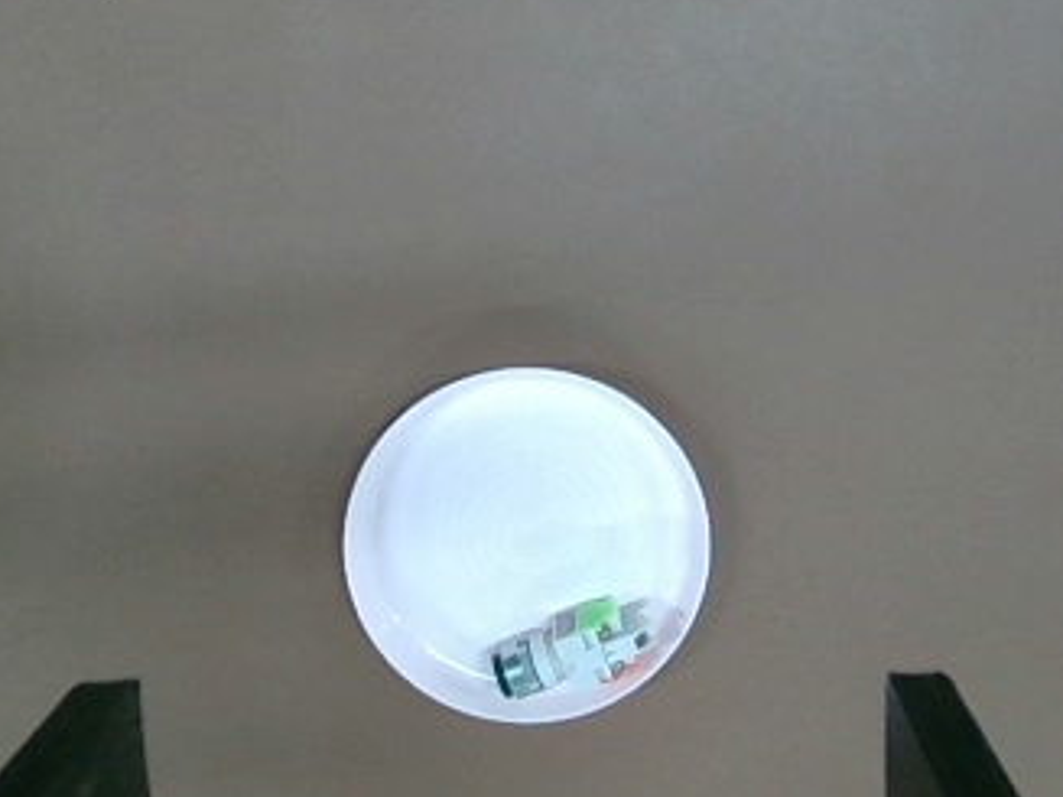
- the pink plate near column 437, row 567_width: 186 mm
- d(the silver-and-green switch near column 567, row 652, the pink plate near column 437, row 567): 79 mm
